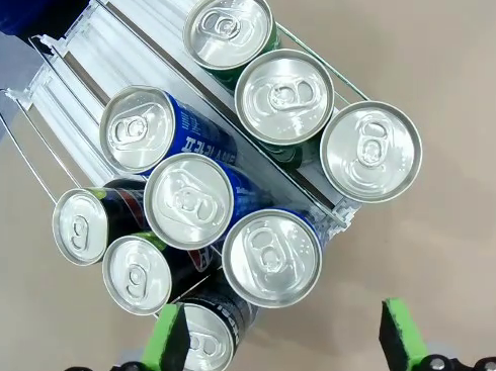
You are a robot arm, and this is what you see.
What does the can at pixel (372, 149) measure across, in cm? 5.1 centimeters.
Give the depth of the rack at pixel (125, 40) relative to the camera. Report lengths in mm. 340 millimeters.
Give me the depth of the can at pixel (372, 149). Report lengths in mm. 178 millimeters.
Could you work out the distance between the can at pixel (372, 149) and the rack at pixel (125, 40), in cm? 30.3 centimeters.
